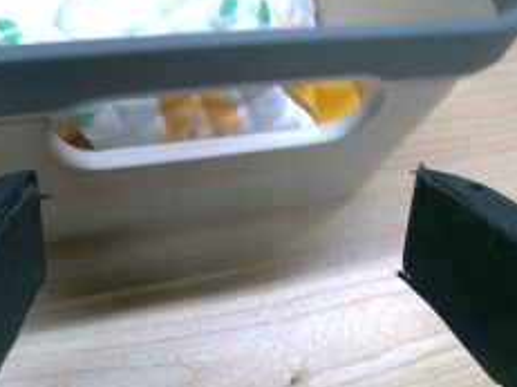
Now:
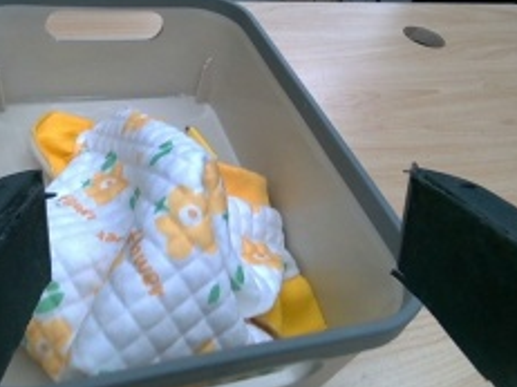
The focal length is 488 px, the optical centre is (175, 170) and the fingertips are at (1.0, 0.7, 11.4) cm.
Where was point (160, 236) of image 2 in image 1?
out of view
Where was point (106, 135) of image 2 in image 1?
out of view
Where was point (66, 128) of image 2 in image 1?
out of view
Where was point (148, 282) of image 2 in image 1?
out of view
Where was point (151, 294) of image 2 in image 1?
out of view
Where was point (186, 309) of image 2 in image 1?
[190, 21]
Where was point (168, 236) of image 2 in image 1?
out of view
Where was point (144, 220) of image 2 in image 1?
out of view
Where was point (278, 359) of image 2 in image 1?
[323, 60]
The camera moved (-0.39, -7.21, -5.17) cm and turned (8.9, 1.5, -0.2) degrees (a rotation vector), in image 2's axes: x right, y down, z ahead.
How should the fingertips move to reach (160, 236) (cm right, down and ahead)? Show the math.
Match in image 1: out of view, so can't triangulate
Estimated depth ≈ 18.7 cm
Right of the camera = (x - centre x) * depth / focal length = (160 - 175) * 18.7 / 488 = -0.6 cm
Down from the camera = (y - centre y) * depth / focal length = (236 - 170) * 18.7 / 488 = 2.5 cm
From the fingertips = (right, down, depth) - fingertips = (-0.6, 2.5, 18.7) - (1.0, 0.7, 11.4) = (-1.6, 1.8, 7.3) cm
Between the fingers? no
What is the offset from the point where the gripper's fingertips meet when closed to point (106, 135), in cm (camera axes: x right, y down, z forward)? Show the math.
Match in image 1: out of view, so can't triangulate
Estimated depth ≈ 29.6 cm
Right of the camera = (x - centre x) * depth / focal length = (106 - 175) * 29.6 / 488 = -4.2 cm
Down from the camera = (y - centre y) * depth / focal length = (135 - 170) * 29.6 / 488 = -2.1 cm
From the fingertips = (right, down, depth) - fingertips = (-4.2, -2.1, 29.6) - (1.0, 0.7, 11.4) = (-5.2, -2.8, 18.2) cm
Between the fingers? no
